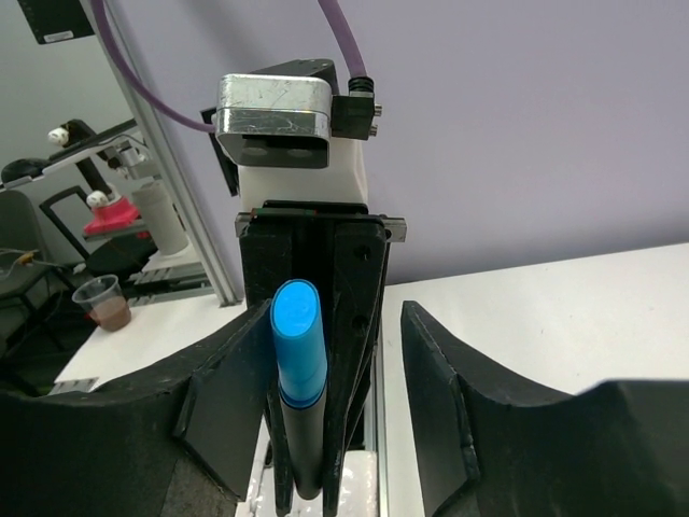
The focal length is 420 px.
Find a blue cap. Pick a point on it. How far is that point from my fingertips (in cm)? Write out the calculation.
Where the fingertips would meet: pixel (337, 309), depth ~ 14.9 cm
Blue cap: pixel (295, 311), depth ~ 12.8 cm
Ahead = object depth - fingertip depth = 12.8 - 14.9 = -2.1 cm
Right of the fingertips ~ -1.2 cm
Down from the fingertips ~ -0.2 cm
Straight-line distance = sqrt(ahead**2 + right**2 + down**2) = sqrt((-2.1)**2 + (-1.2)**2 + (-0.2)**2) = 2.4 cm
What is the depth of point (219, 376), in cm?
8.7
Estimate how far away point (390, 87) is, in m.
0.675
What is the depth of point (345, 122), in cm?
16.4
